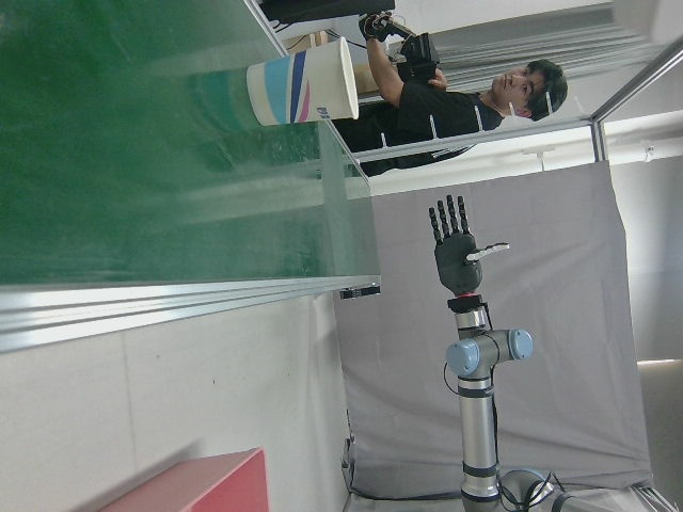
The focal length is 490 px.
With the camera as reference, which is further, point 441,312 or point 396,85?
point 396,85

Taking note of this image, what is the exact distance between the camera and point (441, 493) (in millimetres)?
1535

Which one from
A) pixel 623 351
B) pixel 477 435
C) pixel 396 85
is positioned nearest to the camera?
pixel 477 435

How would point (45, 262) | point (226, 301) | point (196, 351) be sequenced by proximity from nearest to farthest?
point (45, 262) < point (226, 301) < point (196, 351)

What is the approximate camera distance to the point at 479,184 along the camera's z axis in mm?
1580

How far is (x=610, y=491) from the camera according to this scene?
1.49m

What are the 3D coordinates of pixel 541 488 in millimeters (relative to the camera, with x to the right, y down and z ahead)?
(454, 530, 1121)

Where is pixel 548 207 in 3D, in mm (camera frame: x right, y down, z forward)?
(641, -151, 1538)

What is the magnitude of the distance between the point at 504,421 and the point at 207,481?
4.212 ft

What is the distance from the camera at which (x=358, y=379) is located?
165.2cm

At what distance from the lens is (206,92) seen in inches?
12.71

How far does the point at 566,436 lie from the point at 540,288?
1.529ft

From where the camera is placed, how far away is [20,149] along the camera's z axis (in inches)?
6.39

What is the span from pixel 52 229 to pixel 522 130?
5.183ft

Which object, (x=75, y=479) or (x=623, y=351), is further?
(x=623, y=351)

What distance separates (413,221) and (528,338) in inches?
22.50

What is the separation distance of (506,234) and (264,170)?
1.27 metres

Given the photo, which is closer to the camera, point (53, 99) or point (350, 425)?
point (53, 99)

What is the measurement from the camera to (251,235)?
1.223 ft

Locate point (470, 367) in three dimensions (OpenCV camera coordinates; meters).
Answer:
(0.281, 0.246, 1.085)

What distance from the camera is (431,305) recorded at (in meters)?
1.59

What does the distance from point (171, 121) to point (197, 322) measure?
0.48 m

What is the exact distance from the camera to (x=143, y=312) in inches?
8.72
